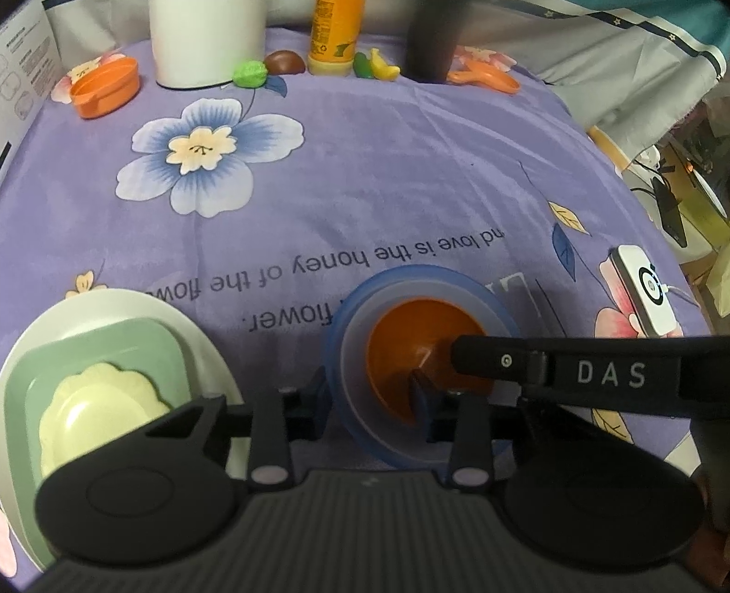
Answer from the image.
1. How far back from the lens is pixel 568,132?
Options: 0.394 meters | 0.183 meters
0.394 meters
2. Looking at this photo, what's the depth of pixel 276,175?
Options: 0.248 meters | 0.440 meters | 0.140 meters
0.248 meters
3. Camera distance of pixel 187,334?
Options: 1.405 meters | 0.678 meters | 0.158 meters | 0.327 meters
0.158 meters
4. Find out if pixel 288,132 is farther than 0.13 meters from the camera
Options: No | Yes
Yes
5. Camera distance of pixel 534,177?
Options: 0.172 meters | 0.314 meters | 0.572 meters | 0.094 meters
0.314 meters
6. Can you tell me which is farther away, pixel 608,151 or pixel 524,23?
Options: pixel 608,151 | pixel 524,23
pixel 608,151
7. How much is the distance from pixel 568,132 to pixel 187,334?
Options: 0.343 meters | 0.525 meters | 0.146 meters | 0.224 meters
0.525 meters
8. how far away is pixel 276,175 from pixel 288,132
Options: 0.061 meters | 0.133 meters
0.061 meters
